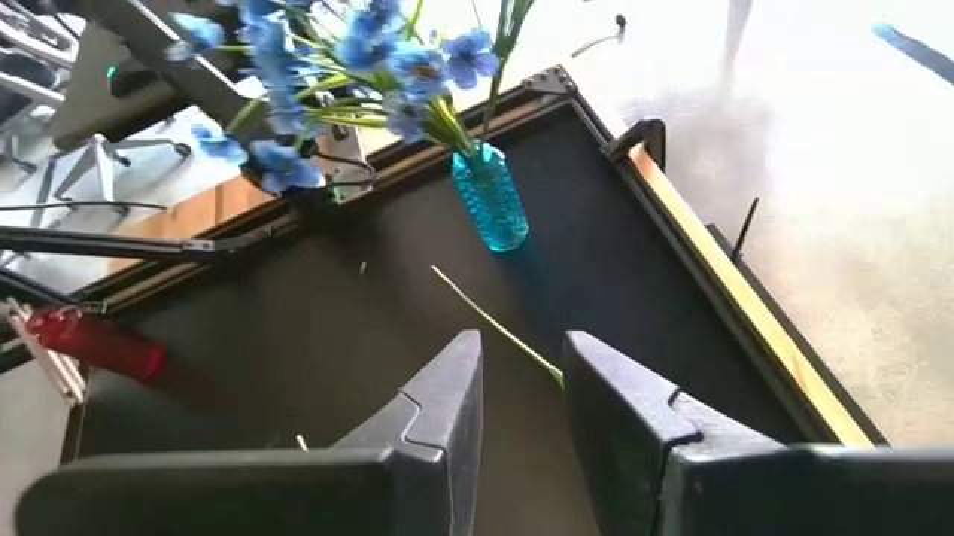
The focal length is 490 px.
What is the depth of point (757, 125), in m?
1.58
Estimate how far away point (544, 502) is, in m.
0.41
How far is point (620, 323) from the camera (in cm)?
47.1
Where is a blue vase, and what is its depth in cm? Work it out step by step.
Location: (482, 171)
Opposite edges: (466, 206), (515, 189)
Size in the image = √((515 - 466)² + (206 - 189)²) = 52 px
Actual size ≈ 5.3 cm
Depth = focal length · actual size / size in the image = 490 · 5.3 / 52 = 49.9 cm
